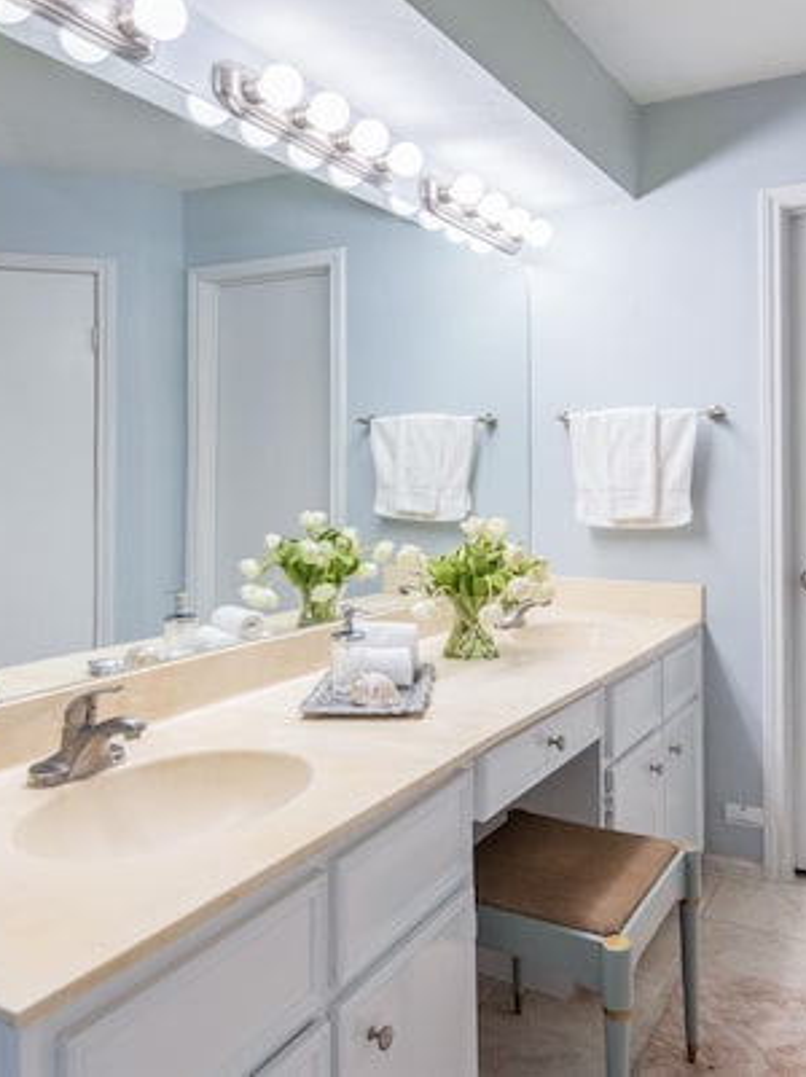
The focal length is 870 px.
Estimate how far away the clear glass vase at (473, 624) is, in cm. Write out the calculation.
Endpoints: (470, 596), (470, 661)
Real size ≈ 15.2 cm
Apparent size = 661 - 596 = 65 px
Distance = focal length * real size / apparent size = 870 * 15.2 / 65 = 203.4 cm
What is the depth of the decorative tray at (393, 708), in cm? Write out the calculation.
Endpoints: (300, 703), (433, 689)
Real size ≈ 23.8 cm
Apparent size = sqrt((433 - 300)^2 + (703 - 689)^2) = 134 px
Distance = focal length * real size / apparent size = 870 * 23.8 / 134 = 154.5 cm
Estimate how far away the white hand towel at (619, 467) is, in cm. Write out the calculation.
Endpoints: (614, 407), (614, 528)
Real size ≈ 35.6 cm
Apparent size = 528 - 407 = 121 px
Distance = focal length * real size / apparent size = 870 * 35.6 / 121 = 256.0 cm
